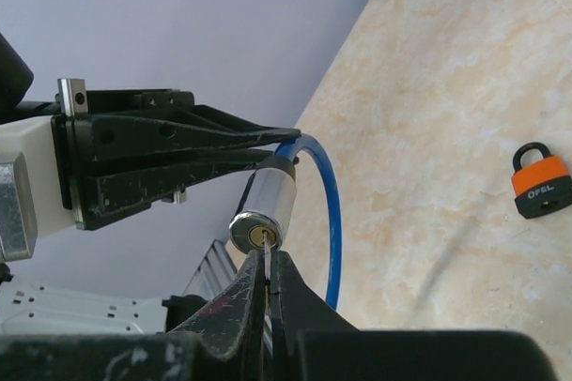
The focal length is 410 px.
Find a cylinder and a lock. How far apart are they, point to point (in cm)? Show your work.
Cylinder: pixel (261, 219), depth ≈ 16.8 cm
Lock: pixel (544, 185), depth ≈ 33.5 cm
Offset across the image ≈ 22.7 cm
Depth offset = 33.5 - 16.8 = 16.7 cm
Total distance = sqrt(offset across the image^2 + depth offset^2) = sqrt(22.7^2 + 16.7^2) = 28.2 cm
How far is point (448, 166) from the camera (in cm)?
45.3
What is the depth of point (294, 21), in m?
0.77
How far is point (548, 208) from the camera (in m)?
0.34
